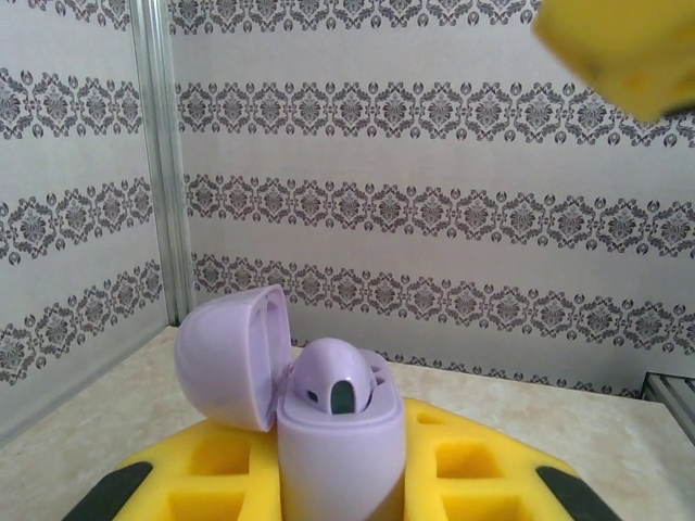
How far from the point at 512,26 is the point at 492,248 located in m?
0.273

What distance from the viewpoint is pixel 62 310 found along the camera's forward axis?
1.758 ft

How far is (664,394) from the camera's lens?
54.0 cm

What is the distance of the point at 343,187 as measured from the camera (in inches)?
24.33

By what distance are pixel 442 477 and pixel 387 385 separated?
0.058ft

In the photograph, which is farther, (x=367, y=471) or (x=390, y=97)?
(x=390, y=97)

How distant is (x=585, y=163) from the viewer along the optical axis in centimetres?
52.5

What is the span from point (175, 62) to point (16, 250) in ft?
1.120

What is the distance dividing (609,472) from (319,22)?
2.019 ft

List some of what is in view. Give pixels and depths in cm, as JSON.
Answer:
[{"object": "open purple case", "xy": [339, 434], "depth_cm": 5.8}]

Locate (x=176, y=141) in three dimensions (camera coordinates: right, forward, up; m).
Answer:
(-0.254, 0.660, 0.190)

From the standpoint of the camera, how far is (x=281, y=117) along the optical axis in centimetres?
60.9

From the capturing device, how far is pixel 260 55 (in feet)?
1.935

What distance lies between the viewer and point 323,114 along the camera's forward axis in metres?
0.592

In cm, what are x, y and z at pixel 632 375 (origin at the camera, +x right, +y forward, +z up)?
(40.8, 59.0, -15.5)

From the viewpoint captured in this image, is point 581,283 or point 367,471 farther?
point 581,283

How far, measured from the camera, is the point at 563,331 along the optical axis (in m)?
0.598

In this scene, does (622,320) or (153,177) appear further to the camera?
(153,177)
